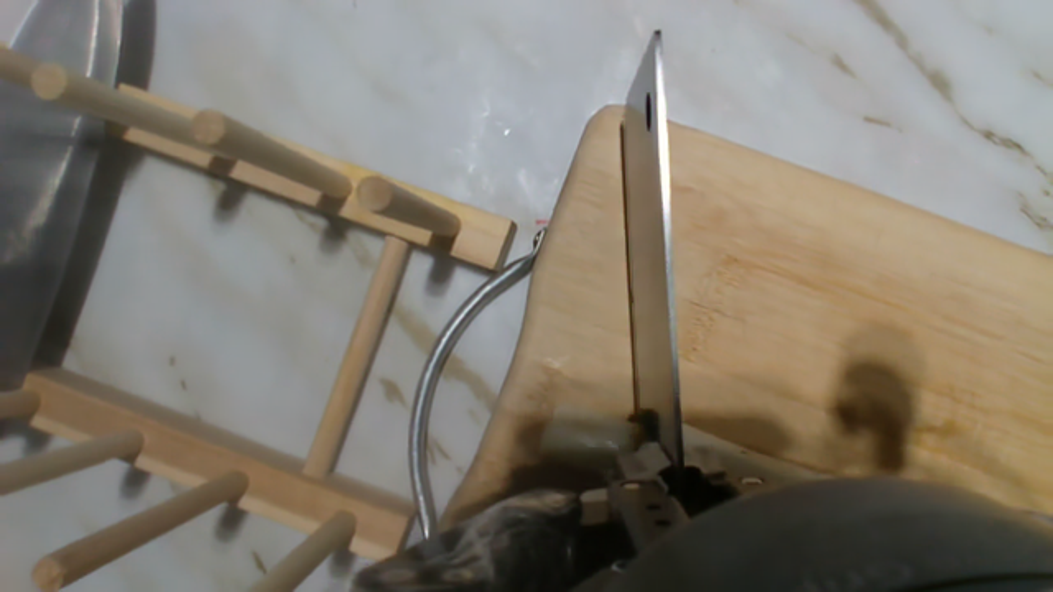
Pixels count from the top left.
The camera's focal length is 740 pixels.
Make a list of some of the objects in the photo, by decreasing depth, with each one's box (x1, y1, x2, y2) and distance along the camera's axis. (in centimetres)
1. wooden dish rack: [0, 46, 515, 590]; 27.6 cm
2. wooden cutting board: [448, 107, 1053, 520]; 26.4 cm

